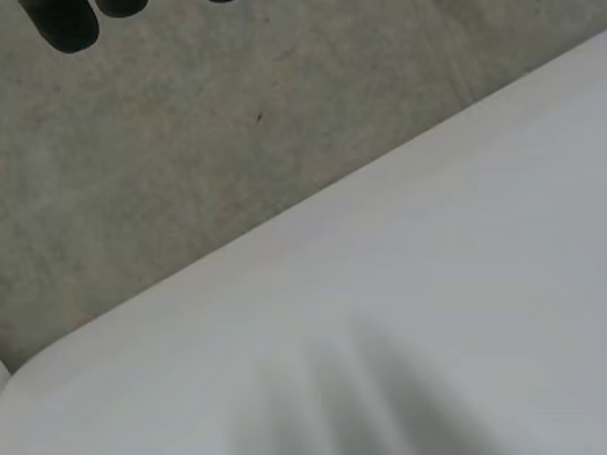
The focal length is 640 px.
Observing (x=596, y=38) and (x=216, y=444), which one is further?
(x=596, y=38)

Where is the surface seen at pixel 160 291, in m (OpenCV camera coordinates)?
(-0.144, 0.064, 0.654)

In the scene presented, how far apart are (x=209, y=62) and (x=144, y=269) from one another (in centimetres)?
22.7

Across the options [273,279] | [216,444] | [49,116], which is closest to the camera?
[216,444]

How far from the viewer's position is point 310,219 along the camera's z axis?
0.606 m

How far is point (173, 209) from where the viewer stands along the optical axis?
0.673 m

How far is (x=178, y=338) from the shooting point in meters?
0.490

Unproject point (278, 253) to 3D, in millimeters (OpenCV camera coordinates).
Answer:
(-22, 22, 557)

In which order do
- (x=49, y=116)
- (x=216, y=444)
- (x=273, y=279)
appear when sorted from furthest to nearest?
(x=49, y=116) > (x=273, y=279) > (x=216, y=444)

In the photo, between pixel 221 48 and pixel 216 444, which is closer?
pixel 216 444

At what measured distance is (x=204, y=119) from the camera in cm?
65.6

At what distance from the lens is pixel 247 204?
0.682 meters

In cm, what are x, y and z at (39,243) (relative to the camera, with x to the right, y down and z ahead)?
(-26.9, 1.6, 66.1)

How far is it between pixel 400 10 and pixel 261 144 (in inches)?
7.91

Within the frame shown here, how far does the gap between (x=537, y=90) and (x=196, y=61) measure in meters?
0.333

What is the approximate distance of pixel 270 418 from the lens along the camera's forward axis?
315 mm

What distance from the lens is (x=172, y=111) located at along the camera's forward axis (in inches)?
25.55

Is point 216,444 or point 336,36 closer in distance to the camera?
point 216,444

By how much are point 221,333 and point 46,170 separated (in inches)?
12.12

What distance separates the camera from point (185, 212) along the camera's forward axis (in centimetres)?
67.5

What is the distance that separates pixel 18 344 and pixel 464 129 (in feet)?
1.659

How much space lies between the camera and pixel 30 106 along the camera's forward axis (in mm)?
629

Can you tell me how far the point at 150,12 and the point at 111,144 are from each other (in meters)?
0.136
